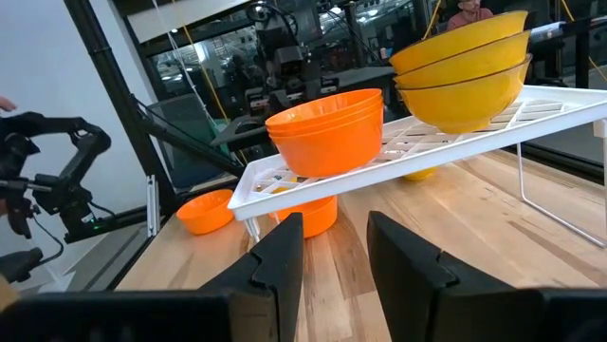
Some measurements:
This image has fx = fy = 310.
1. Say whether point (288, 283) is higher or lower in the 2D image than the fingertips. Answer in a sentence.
In the 2D image, point (288, 283) appears lower than the fingertips.
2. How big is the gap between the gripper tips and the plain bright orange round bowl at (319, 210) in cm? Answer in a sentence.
The gap from the gripper tips to the plain bright orange round bowl at (319, 210) is around 36.8 cm.
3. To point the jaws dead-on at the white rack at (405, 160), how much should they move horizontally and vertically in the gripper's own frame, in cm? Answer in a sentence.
To line the gripper up with the white rack at (405, 160) in its own frame, it should move 7.3 cm right and 2.6 cm down.
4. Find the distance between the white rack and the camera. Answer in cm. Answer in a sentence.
The camera sees the white rack at a depth of 26.0 cm.
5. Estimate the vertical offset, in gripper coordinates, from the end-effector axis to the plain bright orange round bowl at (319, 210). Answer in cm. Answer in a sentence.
The up/down offset of the plain bright orange round bowl at (319, 210) from the tool axis, in the tool frame, is 16.7 cm down.
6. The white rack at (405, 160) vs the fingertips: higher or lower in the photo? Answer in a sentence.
In the photo, the white rack at (405, 160) appears higher than the fingertips.
